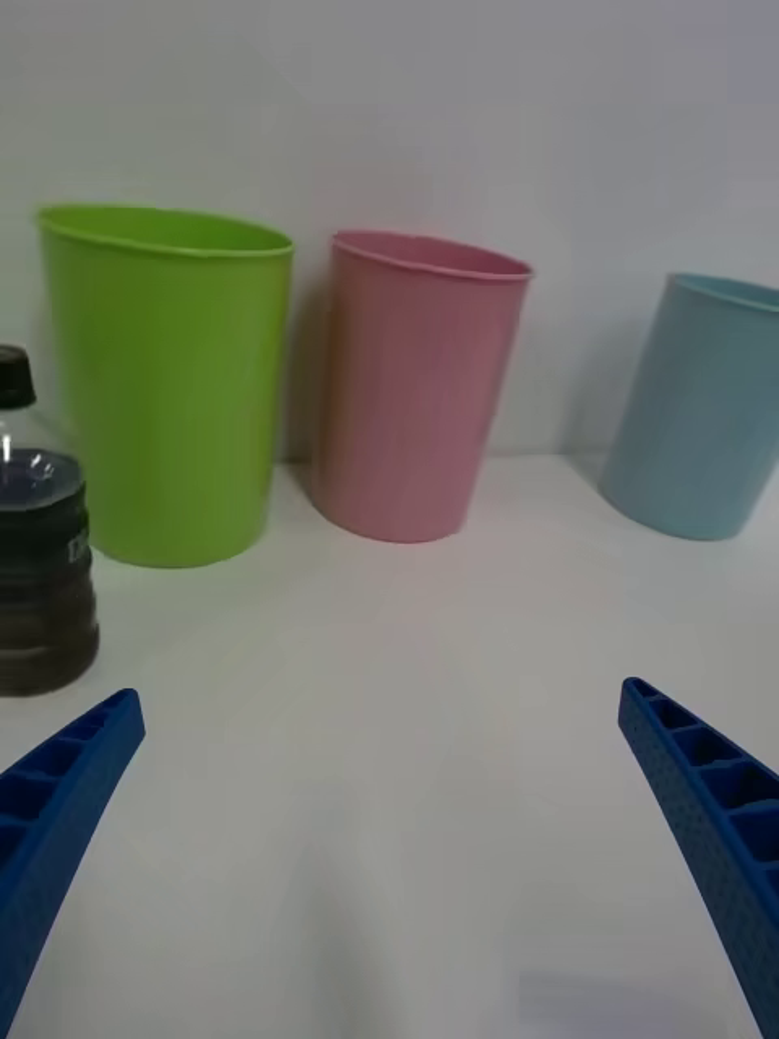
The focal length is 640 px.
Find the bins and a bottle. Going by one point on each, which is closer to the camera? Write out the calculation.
Bins: at (419, 387), depth ≈ 47.6 cm
Bottle: at (36, 536), depth ≈ 29.9 cm
Depths: 29.9 < 47.6
Answer: bottle
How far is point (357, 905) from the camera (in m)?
0.263
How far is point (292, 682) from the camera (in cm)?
37.8
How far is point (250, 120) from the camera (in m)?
0.474
